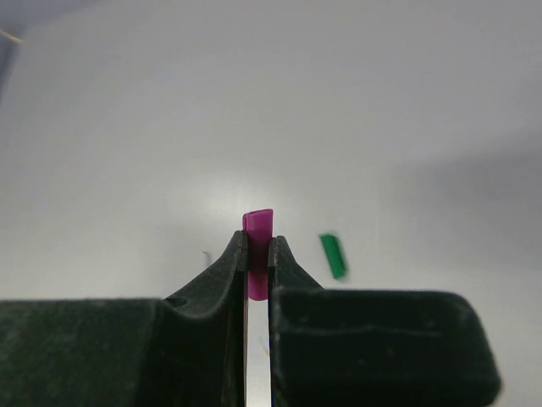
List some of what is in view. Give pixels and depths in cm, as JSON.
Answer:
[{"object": "purple cap", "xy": [258, 224], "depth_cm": 13.9}]

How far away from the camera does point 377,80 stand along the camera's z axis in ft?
1.10

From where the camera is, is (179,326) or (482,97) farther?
(482,97)

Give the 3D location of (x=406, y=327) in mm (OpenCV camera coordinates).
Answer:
(12, 12, 32)

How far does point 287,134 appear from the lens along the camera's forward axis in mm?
362

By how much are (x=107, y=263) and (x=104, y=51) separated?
363mm

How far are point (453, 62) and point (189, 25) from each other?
36.3cm

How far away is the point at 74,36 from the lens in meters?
0.60

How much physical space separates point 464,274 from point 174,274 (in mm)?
285

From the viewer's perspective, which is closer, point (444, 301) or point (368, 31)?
point (444, 301)

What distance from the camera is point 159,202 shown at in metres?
0.41

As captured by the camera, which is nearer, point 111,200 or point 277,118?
point 277,118

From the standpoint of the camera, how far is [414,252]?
279 millimetres

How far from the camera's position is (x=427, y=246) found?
276 mm

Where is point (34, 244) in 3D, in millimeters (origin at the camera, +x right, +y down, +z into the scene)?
(-356, 64, 482)

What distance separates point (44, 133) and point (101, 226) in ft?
0.81

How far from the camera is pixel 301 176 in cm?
34.1

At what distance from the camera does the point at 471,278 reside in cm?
25.8
